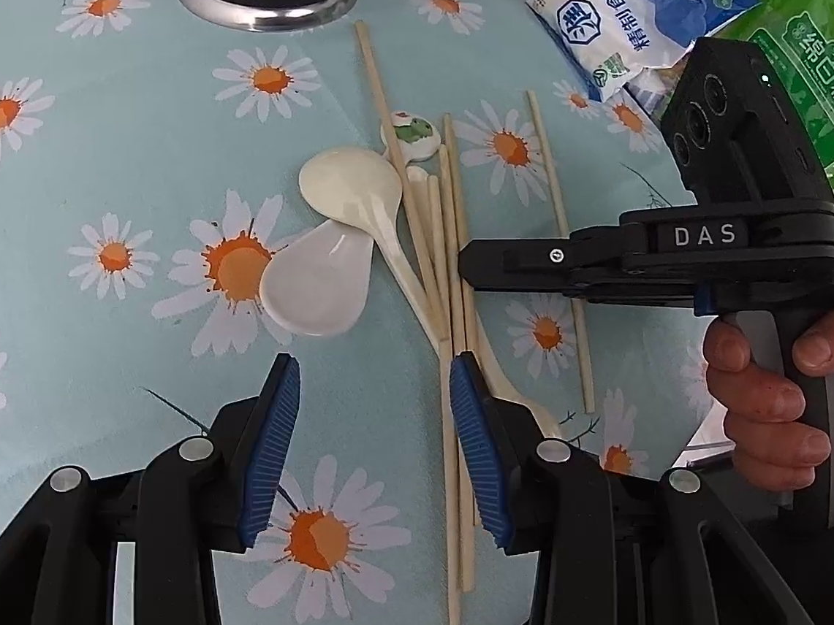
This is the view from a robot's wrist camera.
- the white spoon at column 316, row 280 breadth: 4 cm.
- distant one of the wooden chopstick at column 418, row 234, the white spoon at column 316, row 280: The wooden chopstick.
- the wooden chopstick at column 418, row 234 distance from the white spoon at column 316, row 280: 6 cm.
